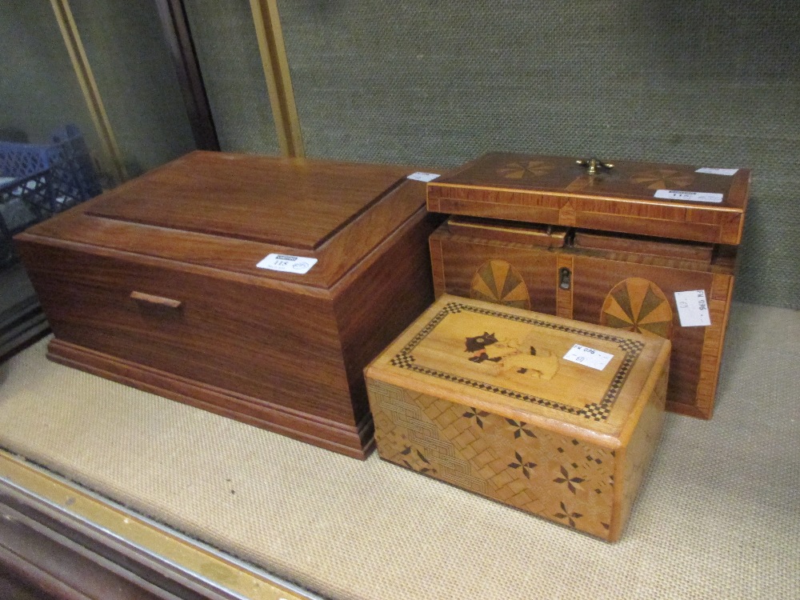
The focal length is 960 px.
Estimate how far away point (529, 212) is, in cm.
74.7
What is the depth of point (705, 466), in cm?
71.6
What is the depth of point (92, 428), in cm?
83.3
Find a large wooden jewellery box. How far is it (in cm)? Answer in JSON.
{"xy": [240, 286], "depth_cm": 74.7}
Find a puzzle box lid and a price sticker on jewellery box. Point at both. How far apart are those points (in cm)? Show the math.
Puzzle box lid: pixel (524, 376), depth ~ 68.2 cm
Price sticker on jewellery box: pixel (287, 263), depth ~ 74.4 cm
Gap in the image plane ~ 19.4 cm
Depth gap = 74.4 - 68.2 = 6.2 cm
Distance = sqrt(gap in the image plane**2 + depth gap**2) = sqrt(19.4**2 + 6.2**2) = 20.4 cm
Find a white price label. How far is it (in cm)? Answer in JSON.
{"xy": [689, 196], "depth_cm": 70.0}
